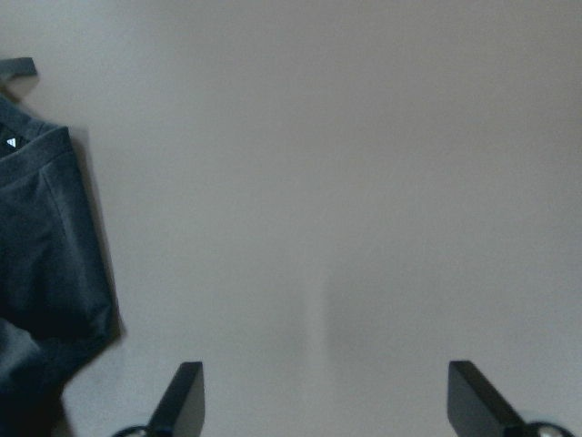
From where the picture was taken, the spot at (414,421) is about 0.197 m away.
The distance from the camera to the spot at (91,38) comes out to 0.294 m.
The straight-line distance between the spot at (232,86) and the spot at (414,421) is 0.218 m.
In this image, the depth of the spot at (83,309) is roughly 0.233 m.
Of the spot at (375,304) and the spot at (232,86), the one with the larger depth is the spot at (232,86).
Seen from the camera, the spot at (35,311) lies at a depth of 0.234 m.
